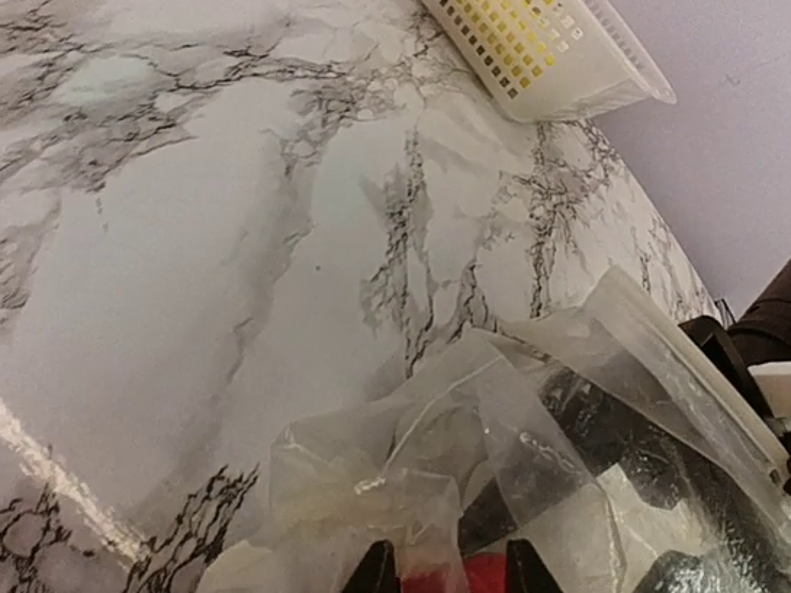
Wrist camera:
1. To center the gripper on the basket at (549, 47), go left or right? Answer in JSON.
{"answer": "right"}
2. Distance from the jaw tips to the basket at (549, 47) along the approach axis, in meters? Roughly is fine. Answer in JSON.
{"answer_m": 0.27}
